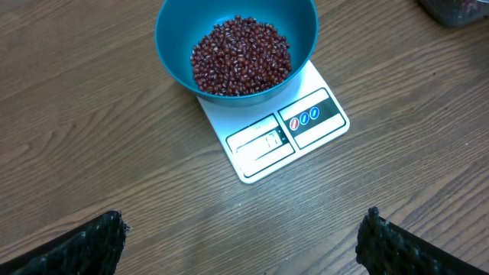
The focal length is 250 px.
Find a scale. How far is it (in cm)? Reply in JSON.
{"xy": [269, 132], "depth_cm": 30.4}
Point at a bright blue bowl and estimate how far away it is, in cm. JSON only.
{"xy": [189, 17], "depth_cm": 29.9}
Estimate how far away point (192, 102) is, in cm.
34.3
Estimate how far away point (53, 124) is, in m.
0.350
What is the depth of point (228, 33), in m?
0.311
